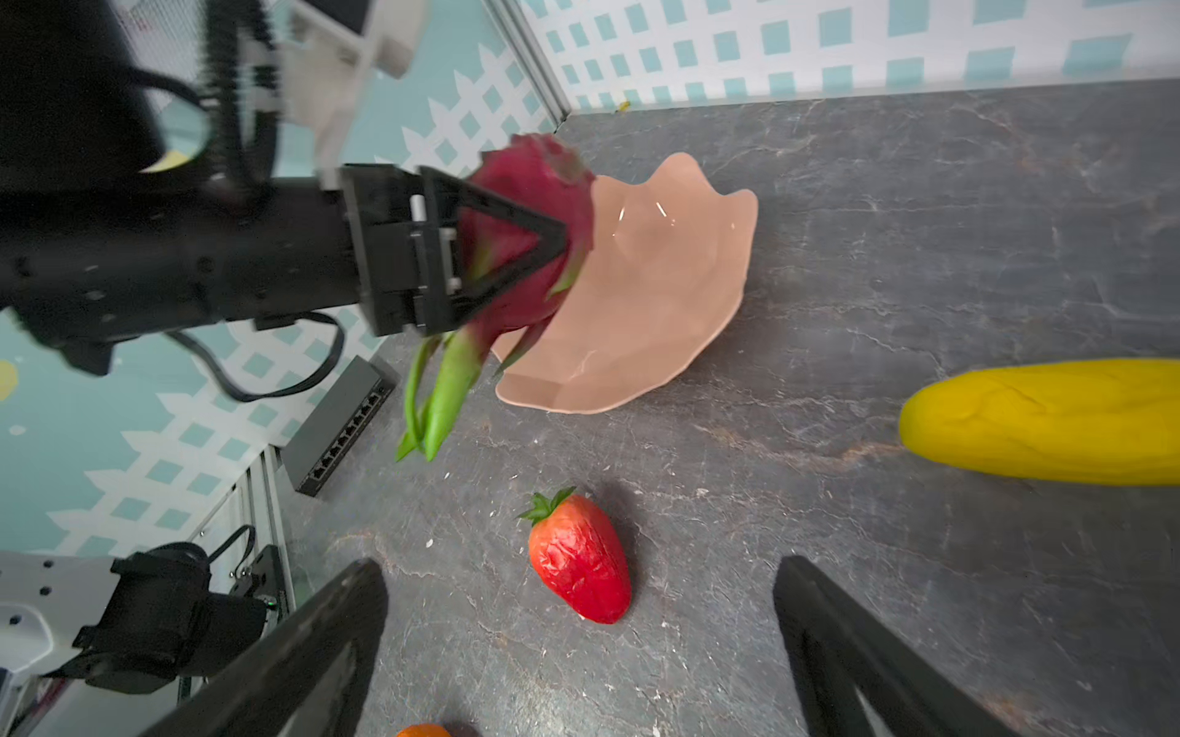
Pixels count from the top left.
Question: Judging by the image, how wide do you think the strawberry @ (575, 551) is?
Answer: 5.5 centimetres

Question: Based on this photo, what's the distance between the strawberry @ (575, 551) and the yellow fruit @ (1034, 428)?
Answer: 23.2 centimetres

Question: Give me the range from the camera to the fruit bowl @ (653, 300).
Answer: 38.1 centimetres

